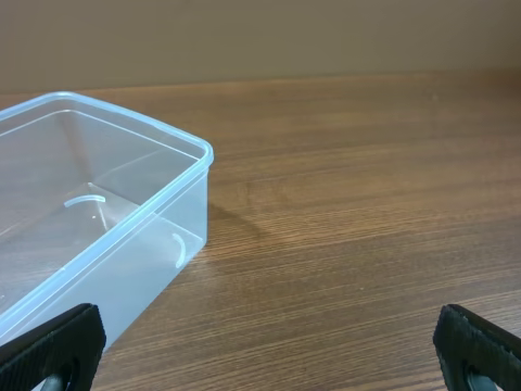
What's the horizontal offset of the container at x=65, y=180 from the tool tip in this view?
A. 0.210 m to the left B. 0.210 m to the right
A.
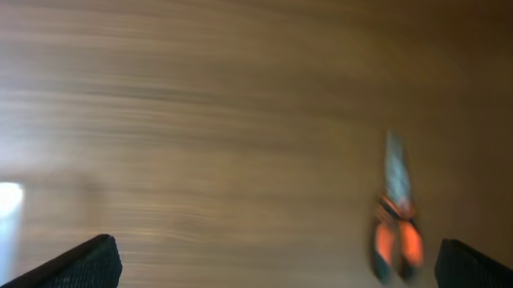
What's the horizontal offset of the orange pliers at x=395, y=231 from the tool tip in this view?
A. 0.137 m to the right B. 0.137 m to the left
A.
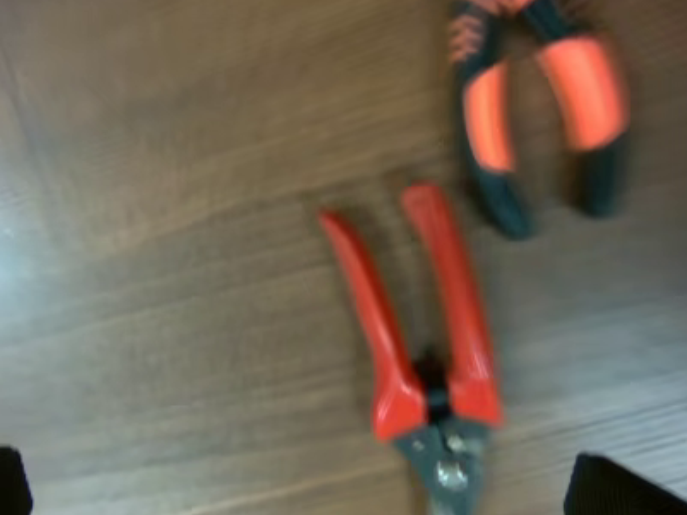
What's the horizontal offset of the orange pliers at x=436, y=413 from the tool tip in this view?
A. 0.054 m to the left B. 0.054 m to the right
B.
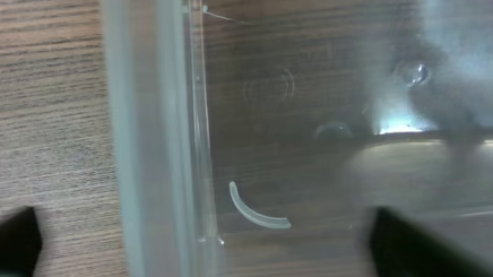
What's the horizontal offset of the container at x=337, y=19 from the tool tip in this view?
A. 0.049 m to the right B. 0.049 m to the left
A.
